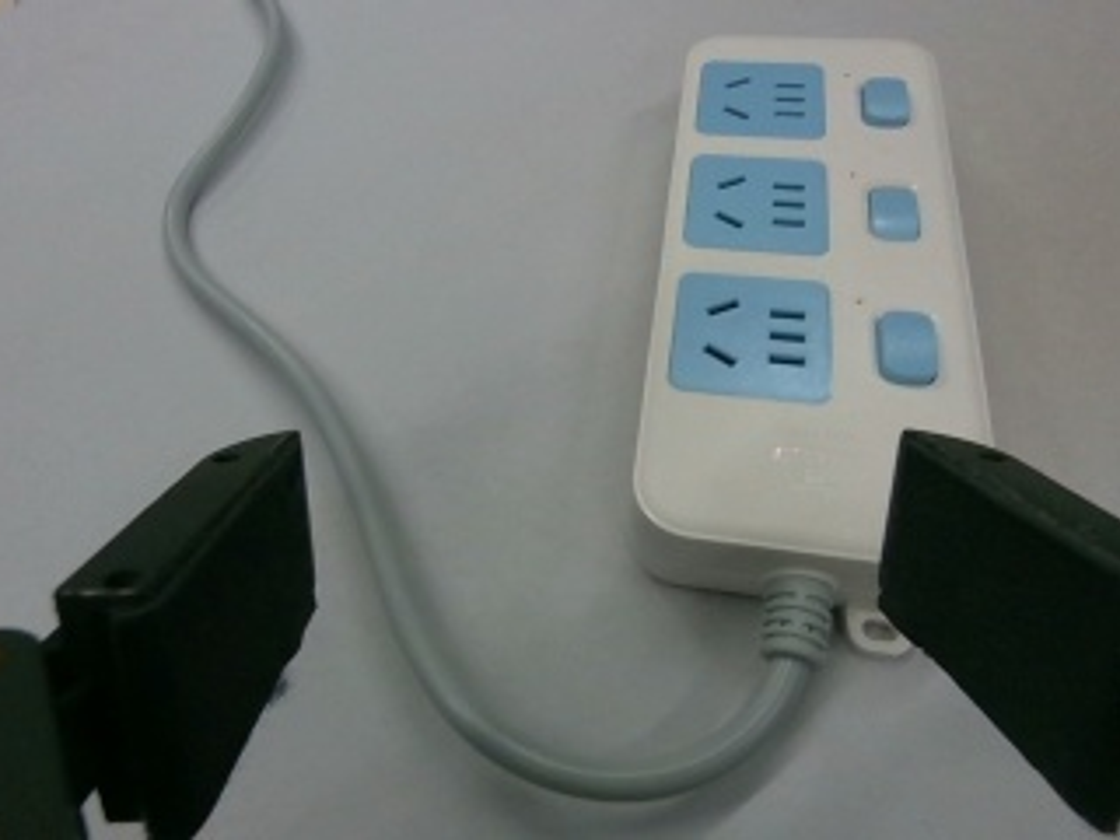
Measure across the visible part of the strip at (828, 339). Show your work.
True size ≈ 7.3 cm
Edges: (651, 316), (980, 360)
Apparent size = √((980 - 651)² + (360 - 316)²) = 332 px
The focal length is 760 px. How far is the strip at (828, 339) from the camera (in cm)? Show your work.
Distance = focal length × true size / apparent size = 760 × 7.3 / 332 = 16.7 cm
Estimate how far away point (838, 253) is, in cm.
18.4
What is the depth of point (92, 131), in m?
0.280
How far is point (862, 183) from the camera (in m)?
0.196
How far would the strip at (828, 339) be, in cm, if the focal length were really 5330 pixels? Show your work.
Distance = focal length × true size / apparent size = 5330 × 7.3 / 332 = 117.2 cm
